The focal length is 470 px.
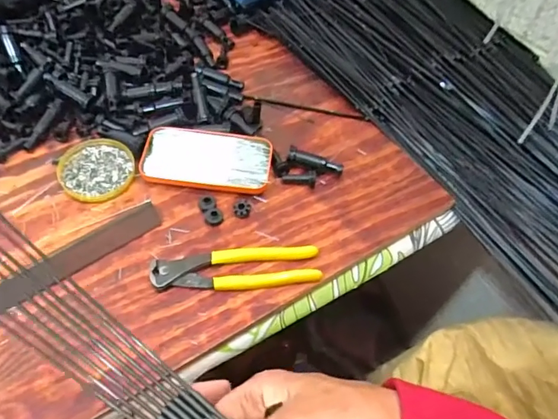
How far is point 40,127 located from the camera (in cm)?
54.2

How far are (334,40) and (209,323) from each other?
1.446 feet

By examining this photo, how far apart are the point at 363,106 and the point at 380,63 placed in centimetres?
7.7

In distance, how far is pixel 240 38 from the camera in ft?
2.303

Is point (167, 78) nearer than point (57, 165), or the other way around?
point (57, 165)

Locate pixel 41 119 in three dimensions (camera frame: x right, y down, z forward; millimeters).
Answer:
(-285, -108, 544)

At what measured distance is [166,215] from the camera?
1.643 feet

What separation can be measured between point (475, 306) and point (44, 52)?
2.873 ft

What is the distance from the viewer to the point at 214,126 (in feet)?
1.852

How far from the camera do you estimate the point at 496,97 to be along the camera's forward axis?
1.995ft

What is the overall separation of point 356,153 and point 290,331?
0.714 meters

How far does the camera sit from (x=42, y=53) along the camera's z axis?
58.9cm

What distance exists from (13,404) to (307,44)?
55.6cm

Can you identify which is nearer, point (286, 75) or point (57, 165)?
point (57, 165)

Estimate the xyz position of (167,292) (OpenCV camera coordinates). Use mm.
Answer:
(-109, 81, 452)

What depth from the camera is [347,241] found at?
50.4 cm

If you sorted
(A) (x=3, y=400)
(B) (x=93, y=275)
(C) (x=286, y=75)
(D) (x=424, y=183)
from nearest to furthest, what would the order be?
(A) (x=3, y=400) → (B) (x=93, y=275) → (D) (x=424, y=183) → (C) (x=286, y=75)

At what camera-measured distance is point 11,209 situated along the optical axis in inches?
19.24

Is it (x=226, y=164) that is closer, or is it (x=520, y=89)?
(x=226, y=164)

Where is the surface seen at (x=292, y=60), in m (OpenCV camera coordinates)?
(0.019, -0.217, 0.687)

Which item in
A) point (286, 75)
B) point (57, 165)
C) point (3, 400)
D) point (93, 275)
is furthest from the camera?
point (286, 75)

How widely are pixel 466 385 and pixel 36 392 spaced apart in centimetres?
55.7

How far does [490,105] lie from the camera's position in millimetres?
607
